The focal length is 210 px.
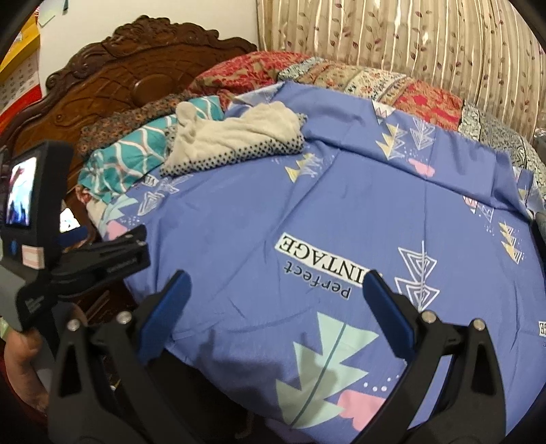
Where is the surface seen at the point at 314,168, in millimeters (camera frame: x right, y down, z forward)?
(96, -117, 487)

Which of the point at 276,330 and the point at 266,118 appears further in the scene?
the point at 266,118

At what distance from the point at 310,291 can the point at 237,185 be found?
0.29 meters

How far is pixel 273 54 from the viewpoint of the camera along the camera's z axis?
0.77m

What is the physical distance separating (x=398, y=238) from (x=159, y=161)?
648 mm

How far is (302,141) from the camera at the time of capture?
544 millimetres

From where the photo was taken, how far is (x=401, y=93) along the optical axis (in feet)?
1.76

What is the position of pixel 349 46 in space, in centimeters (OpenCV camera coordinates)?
(48.1, -109.8, 94.4)

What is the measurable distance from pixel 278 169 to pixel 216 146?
18.7 cm

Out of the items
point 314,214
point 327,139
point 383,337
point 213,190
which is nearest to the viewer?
point 383,337

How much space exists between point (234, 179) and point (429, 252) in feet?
1.45

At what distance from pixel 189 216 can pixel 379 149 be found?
511 mm

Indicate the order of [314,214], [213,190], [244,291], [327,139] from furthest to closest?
[327,139] → [213,190] → [314,214] → [244,291]

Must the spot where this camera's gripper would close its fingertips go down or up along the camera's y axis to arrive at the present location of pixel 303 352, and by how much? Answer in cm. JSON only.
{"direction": "down", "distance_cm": 12.3}

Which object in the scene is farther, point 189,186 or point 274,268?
point 189,186

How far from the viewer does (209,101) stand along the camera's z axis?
70.2 cm

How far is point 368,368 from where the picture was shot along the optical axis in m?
0.18

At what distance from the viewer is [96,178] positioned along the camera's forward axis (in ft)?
1.43

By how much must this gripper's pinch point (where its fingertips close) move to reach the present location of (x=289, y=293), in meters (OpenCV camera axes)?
(0.019, 0.066, 0.139)

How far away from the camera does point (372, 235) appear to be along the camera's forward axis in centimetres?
33.0

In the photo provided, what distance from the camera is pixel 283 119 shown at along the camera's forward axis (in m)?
0.58

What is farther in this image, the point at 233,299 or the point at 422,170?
the point at 422,170

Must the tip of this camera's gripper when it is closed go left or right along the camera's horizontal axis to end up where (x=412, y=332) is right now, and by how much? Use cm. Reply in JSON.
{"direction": "right", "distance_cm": 5.3}

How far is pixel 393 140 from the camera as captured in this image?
0.51 m

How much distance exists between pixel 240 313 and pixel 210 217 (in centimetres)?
20.4

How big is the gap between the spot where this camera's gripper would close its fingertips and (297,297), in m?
0.15

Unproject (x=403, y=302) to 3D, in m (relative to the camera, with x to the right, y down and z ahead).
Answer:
(0.058, 0.039, 0.076)
